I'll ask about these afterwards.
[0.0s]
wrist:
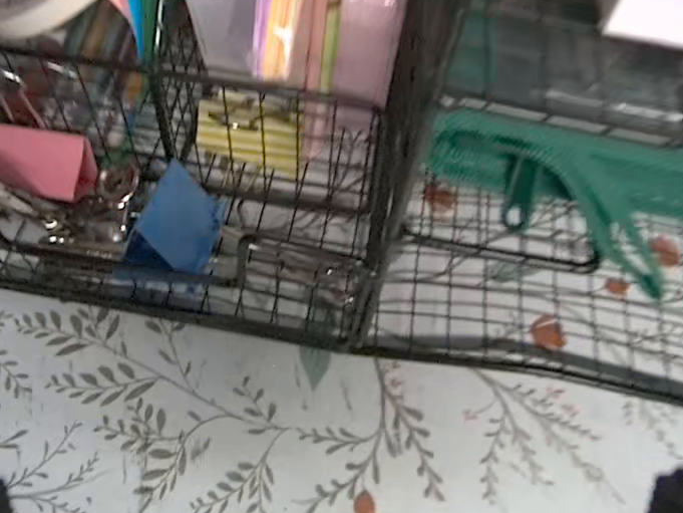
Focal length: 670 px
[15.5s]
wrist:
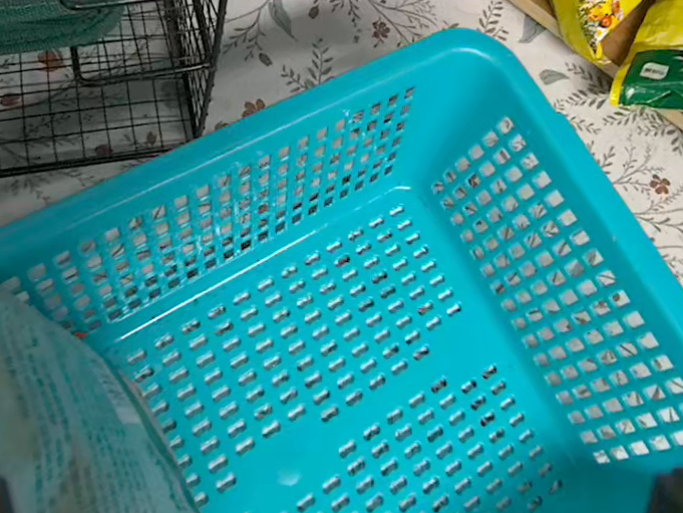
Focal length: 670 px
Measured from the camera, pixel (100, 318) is 34.4 cm away.
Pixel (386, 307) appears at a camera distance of 39.8 cm.
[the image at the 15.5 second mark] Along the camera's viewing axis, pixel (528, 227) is 36.2 cm out.
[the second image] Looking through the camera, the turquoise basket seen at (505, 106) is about 33.6 cm away.
